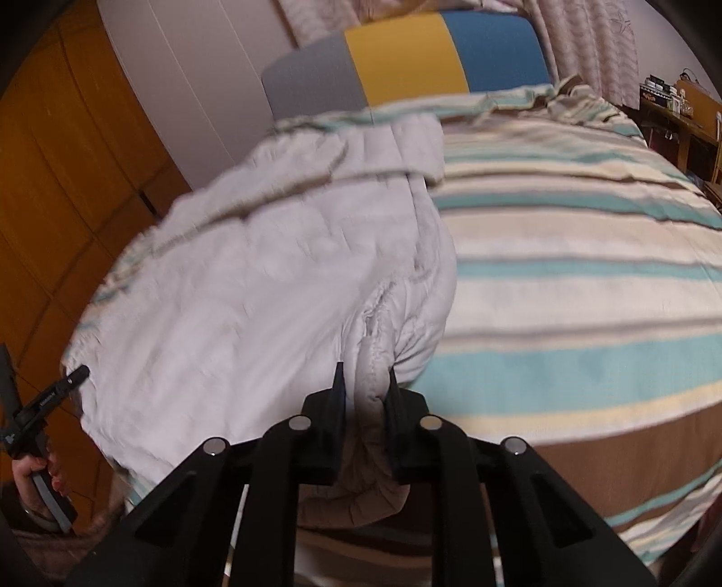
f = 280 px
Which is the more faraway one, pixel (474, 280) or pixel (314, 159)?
Pixel (314, 159)
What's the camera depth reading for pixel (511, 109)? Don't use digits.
Six hundred sixty-one millimetres
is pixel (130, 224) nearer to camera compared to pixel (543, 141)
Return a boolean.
False
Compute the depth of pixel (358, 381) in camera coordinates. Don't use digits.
One hundred eight millimetres
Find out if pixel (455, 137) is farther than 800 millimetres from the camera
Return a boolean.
False
